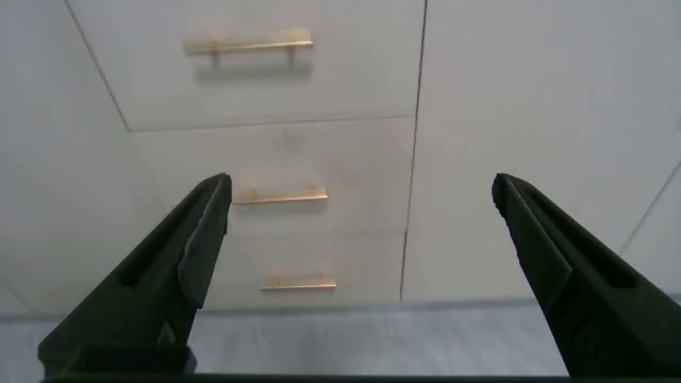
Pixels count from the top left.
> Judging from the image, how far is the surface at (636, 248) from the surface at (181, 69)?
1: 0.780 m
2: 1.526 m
1
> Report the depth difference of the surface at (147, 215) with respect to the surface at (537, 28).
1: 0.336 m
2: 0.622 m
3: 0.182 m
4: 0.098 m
3
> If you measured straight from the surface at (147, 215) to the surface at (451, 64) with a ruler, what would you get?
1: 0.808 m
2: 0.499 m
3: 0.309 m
2
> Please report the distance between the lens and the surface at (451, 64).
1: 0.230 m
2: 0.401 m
2
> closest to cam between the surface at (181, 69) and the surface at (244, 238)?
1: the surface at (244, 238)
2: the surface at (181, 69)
2
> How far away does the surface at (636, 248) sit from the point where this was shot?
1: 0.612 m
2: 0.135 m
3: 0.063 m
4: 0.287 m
1
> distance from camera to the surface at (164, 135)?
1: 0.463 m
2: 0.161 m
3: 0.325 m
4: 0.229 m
1
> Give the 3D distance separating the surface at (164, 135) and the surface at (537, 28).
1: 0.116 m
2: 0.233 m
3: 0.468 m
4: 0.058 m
3
